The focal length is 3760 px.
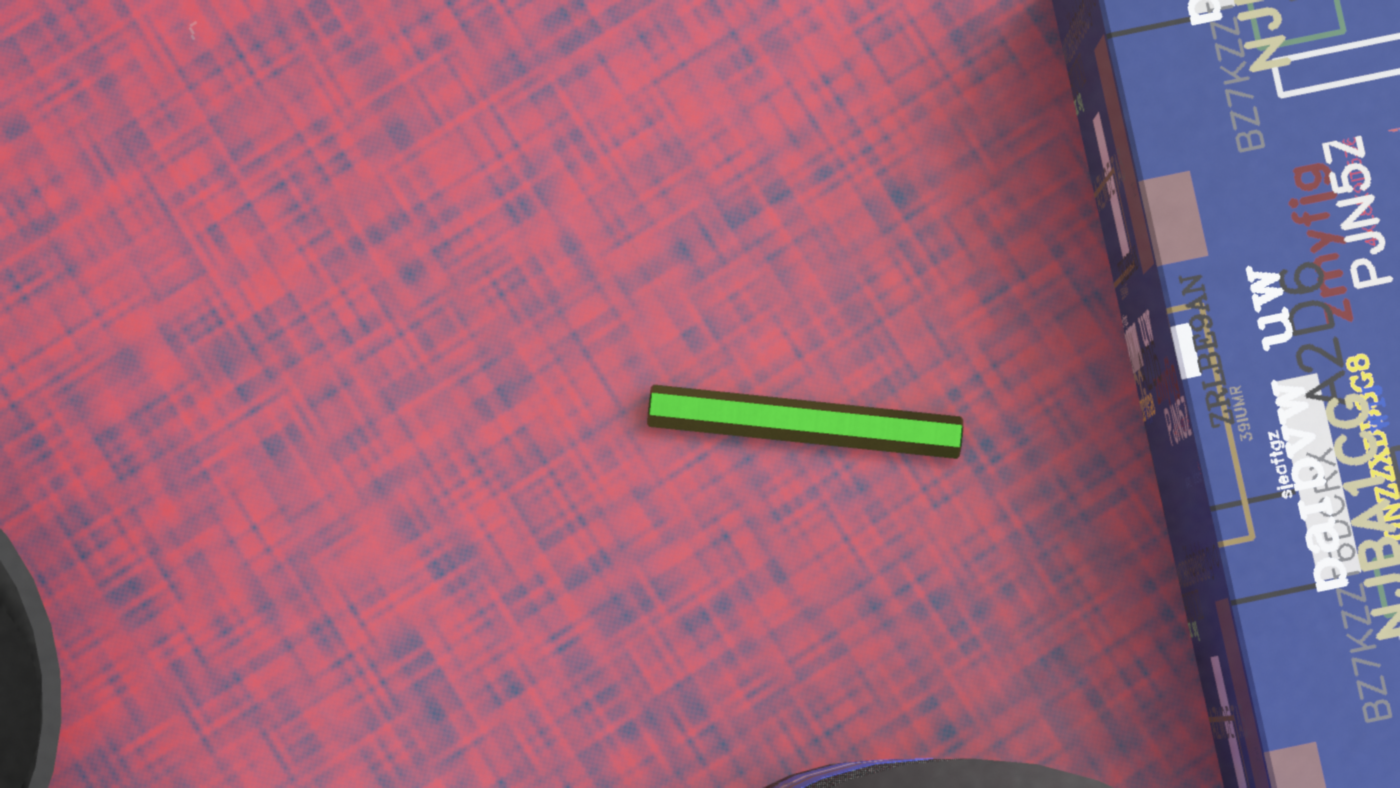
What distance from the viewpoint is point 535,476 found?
0.687m

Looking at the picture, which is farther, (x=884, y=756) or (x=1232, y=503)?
(x=884, y=756)

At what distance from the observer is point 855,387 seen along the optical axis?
68.9 centimetres

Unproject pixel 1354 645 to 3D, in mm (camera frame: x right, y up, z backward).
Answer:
(109, -42, -627)

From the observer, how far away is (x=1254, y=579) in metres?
0.628

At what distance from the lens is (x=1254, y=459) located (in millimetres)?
630

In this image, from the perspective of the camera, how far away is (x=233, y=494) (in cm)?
68.6

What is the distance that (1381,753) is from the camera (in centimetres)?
62.5

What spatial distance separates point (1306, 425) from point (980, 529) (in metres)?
0.078

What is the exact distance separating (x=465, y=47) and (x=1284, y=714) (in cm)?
19.6

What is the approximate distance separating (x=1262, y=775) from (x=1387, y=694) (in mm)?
25

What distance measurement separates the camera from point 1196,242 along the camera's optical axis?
633mm

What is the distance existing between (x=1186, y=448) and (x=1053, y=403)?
0.167 ft

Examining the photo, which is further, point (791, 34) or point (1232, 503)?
point (791, 34)

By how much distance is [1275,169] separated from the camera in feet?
2.082

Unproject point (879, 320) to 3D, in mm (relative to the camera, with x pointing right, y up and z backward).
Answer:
(33, 14, -690)

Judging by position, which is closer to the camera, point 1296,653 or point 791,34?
point 1296,653

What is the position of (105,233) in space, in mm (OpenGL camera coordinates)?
(-109, 30, -691)

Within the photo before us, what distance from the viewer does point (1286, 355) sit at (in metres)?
0.631

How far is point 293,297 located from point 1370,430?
198 mm

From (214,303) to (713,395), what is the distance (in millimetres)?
93
